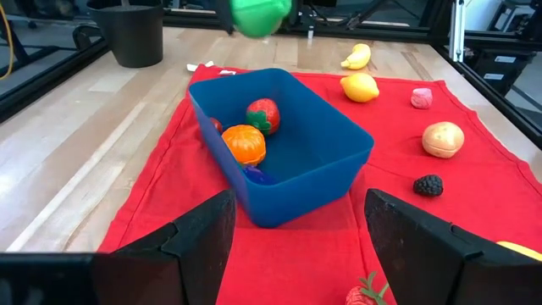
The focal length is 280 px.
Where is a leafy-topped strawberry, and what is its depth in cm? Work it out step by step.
Pixel: (262, 110)
Endpoints: (246, 116), (279, 116)
Size in pixels = 279 − 246 = 33 px
True size ≈ 3.8 cm
Depth = focal length × true size / size in pixels = 280 × 3.8 / 33 = 32.2 cm
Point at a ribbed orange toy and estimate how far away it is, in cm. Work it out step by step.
Pixel: (241, 135)
Endpoints: (235, 126), (259, 162)
Size in pixels = √((259 − 235)² + (162 − 126)²) = 43 px
True size ≈ 4.7 cm
Depth = focal length × true size / size in pixels = 280 × 4.7 / 43 = 30.6 cm
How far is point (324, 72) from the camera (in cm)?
51.0
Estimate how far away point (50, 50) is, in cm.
265.2
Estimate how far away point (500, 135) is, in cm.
37.7
